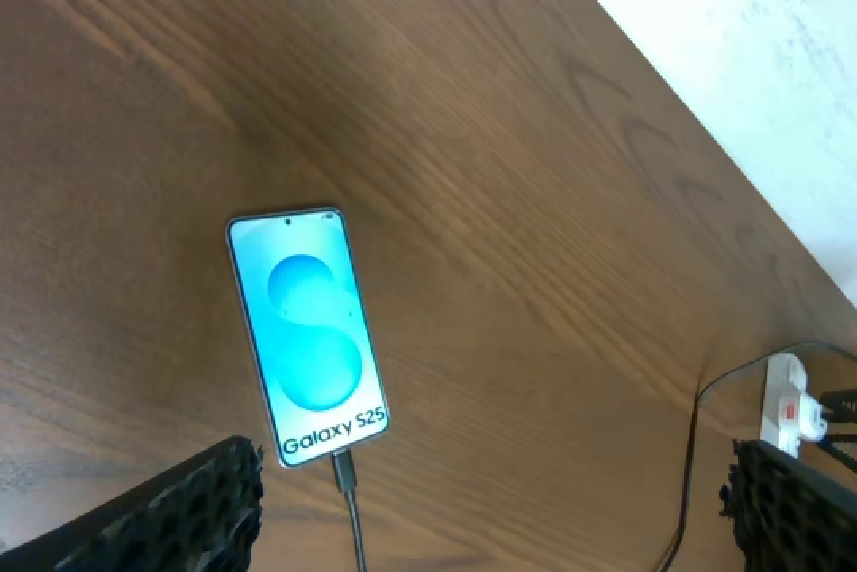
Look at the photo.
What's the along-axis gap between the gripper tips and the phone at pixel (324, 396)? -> 7 inches.
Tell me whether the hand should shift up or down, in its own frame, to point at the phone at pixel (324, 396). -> Down.
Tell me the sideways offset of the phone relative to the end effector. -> 4 inches to the left.
